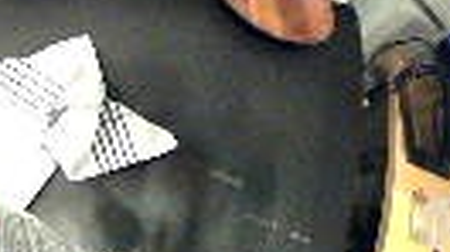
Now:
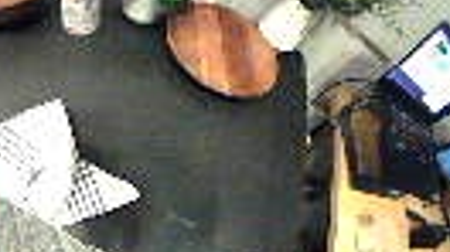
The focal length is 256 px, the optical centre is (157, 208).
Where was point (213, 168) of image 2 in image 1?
[263, 119]
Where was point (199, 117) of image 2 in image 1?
[247, 61]
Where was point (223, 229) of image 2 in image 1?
[270, 191]
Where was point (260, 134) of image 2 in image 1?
[316, 83]
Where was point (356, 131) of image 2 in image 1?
[413, 99]
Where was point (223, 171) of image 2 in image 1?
[274, 124]
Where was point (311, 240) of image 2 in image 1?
[353, 217]
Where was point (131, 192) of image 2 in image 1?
[167, 140]
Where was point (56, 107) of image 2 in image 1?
[82, 42]
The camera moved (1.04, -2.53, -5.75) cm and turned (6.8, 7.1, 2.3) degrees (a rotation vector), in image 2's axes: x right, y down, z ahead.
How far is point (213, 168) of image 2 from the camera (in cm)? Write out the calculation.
Same point in image 1: (263, 119)
Lens distortion: too large to triangulate
Depth ~ 46.4 cm
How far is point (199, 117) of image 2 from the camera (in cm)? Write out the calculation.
Same point in image 1: (247, 61)
Lens distortion: too large to triangulate
Depth ~ 47.4 cm
